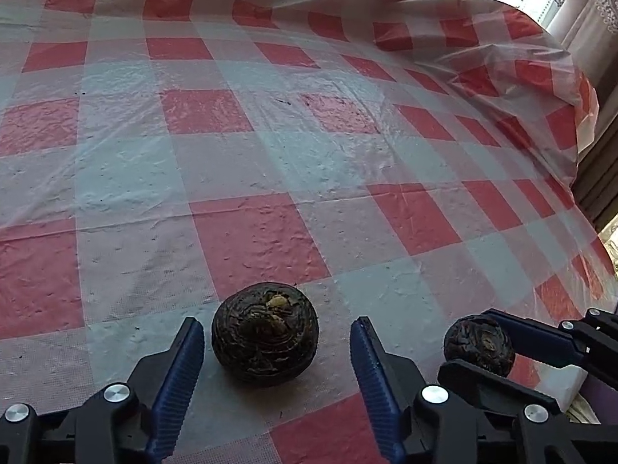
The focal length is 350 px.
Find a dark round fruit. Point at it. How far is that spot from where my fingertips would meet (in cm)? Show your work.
Where the fingertips would meet: pixel (277, 331), depth ≈ 13.1 cm
Dark round fruit: pixel (265, 328), depth ≈ 11.8 cm
Forward = object depth − fingertip depth = 11.8 − 13.1 = -1.3 cm
Right of the fingertips ≈ -0.4 cm
Down from the fingertips ≈ -0.4 cm
Straight-line distance = √(forward² + right² + down²) = √((-1.3)² + (-0.4)² + (-0.4)²) = 1.4 cm
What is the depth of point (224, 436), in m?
0.11
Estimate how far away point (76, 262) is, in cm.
13.4
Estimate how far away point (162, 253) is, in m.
0.15
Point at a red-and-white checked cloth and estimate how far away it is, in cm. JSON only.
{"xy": [97, 111], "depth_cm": 19.6}
